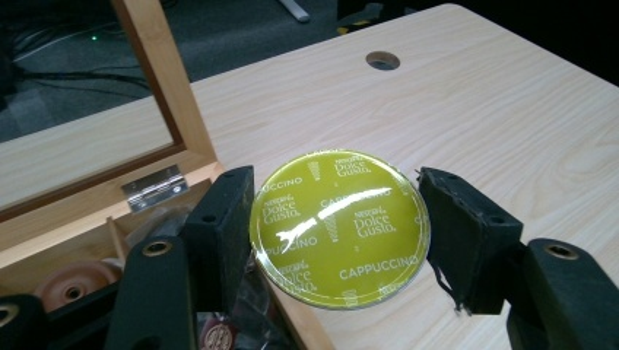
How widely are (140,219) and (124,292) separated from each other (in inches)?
7.04

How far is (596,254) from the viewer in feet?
0.93

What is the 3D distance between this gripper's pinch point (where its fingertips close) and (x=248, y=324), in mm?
117

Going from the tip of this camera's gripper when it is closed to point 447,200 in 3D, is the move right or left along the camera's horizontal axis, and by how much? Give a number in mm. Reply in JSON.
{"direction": "right", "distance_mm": 27}

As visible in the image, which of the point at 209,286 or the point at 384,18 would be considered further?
the point at 384,18

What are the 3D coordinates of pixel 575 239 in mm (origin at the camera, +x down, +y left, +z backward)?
(60, -247, -292)

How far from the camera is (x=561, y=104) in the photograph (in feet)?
1.36

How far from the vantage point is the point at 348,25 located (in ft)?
5.82

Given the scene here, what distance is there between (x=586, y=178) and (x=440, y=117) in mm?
164

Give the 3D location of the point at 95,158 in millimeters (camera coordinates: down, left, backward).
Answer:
(-18, 224, -329)

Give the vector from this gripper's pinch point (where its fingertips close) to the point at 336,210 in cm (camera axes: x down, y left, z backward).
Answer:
(0.3, 0.2, 2.3)

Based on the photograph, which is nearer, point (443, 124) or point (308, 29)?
point (443, 124)

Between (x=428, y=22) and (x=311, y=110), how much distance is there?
31.0cm

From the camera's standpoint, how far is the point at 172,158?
0.725ft

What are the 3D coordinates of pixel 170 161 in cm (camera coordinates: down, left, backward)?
(-1.0, 9.7, -22.0)

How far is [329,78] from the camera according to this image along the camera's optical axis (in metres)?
0.43

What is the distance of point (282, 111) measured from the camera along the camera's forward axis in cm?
38.6

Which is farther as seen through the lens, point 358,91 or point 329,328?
point 358,91

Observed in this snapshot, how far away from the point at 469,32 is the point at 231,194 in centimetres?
57.9

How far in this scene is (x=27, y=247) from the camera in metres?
0.19

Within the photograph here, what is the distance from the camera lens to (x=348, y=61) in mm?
457

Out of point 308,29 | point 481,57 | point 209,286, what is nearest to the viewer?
point 209,286

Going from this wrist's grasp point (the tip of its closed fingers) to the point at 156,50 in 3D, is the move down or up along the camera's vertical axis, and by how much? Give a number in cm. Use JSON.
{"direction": "up", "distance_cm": 8.3}

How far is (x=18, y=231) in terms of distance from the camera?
19.0 cm

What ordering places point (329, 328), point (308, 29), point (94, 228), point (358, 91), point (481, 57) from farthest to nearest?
1. point (308, 29)
2. point (481, 57)
3. point (358, 91)
4. point (329, 328)
5. point (94, 228)

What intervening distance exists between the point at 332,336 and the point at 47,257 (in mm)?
196

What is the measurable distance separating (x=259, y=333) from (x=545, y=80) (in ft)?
1.65
